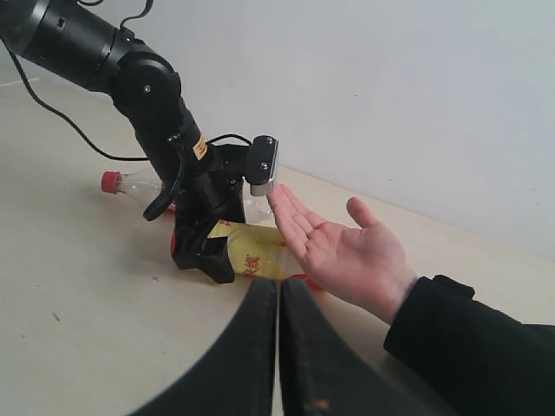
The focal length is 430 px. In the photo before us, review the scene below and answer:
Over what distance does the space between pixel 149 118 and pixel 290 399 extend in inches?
13.29

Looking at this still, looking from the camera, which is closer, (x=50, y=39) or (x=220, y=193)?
(x=50, y=39)

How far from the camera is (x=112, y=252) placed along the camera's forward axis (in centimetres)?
52.3

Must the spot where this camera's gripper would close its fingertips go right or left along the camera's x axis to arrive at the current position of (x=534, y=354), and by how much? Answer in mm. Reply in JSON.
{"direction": "right", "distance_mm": 181}

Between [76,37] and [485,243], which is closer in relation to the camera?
[76,37]

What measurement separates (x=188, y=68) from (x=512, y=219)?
621mm

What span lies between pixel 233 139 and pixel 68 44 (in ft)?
1.682

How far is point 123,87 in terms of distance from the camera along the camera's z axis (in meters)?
0.361

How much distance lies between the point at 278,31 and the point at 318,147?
20.7 centimetres

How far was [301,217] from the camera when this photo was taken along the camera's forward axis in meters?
0.448

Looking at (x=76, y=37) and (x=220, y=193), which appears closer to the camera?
(x=76, y=37)

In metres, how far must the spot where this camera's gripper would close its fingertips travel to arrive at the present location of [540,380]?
0.266

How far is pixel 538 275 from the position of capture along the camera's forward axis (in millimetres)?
629

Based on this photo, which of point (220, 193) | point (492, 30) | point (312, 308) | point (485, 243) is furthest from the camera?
point (485, 243)

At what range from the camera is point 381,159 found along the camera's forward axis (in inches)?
28.32

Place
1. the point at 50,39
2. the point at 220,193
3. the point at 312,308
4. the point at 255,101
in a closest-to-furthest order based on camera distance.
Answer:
1. the point at 312,308
2. the point at 50,39
3. the point at 220,193
4. the point at 255,101

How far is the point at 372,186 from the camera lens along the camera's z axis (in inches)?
29.49

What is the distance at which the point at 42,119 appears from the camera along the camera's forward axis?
82.1 centimetres

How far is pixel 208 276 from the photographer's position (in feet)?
1.606

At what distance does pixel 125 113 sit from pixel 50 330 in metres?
0.220

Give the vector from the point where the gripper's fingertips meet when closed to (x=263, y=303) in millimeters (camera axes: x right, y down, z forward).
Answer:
(-5, -8, -22)

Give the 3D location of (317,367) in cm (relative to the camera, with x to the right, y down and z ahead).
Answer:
(0.7, 3.0, 7.4)

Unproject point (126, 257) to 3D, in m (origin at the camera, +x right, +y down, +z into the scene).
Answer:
(-0.181, 0.080, 0.518)

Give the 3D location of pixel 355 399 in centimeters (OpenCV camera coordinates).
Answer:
(1.2, 3.1, 6.4)

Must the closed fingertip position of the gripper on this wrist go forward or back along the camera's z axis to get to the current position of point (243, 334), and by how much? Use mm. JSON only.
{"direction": "back", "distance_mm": 34}

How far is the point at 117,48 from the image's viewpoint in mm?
352

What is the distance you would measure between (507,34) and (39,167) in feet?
2.294
